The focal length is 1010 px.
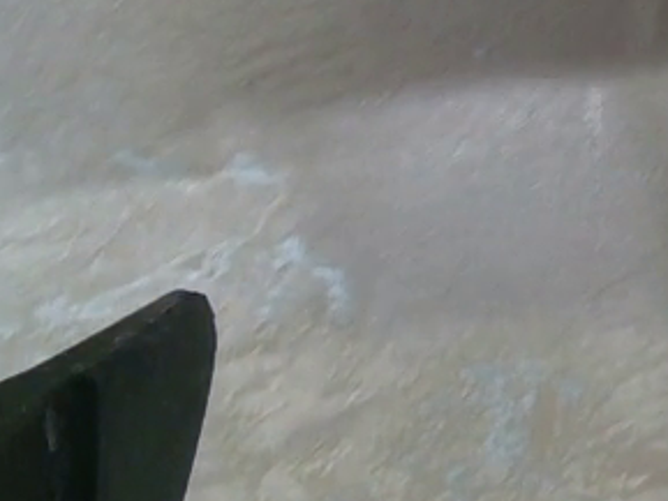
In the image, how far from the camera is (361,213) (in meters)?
0.185

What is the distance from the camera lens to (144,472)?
0.129 meters

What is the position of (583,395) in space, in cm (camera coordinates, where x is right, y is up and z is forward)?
(5.4, -3.1, 21.1)

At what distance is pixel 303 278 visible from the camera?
191 millimetres

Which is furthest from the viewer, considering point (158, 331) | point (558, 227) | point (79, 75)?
point (558, 227)

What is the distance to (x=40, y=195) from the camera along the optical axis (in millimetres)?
178

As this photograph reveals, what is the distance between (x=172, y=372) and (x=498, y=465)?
0.339 feet

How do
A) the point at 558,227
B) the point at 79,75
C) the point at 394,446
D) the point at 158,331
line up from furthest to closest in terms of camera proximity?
1. the point at 394,446
2. the point at 558,227
3. the point at 79,75
4. the point at 158,331

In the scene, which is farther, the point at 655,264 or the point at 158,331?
the point at 655,264

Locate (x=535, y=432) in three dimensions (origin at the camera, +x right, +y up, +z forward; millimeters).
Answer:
(44, -40, 215)

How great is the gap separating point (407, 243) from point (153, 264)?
1.78 inches

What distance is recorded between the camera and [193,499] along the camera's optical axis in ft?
0.707

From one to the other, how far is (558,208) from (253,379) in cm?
6.8

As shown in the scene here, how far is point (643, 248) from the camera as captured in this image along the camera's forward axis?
193 mm

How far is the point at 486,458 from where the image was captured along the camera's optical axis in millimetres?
218

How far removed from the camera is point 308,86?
6.74 inches

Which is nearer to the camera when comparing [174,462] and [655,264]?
[174,462]

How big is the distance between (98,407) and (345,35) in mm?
78

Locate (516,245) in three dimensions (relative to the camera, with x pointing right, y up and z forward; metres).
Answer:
(0.035, 0.001, 0.191)

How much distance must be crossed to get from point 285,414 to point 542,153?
2.89 inches

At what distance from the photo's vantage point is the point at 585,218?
0.619 feet

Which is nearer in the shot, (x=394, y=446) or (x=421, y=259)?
(x=421, y=259)

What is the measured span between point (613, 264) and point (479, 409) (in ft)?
0.139
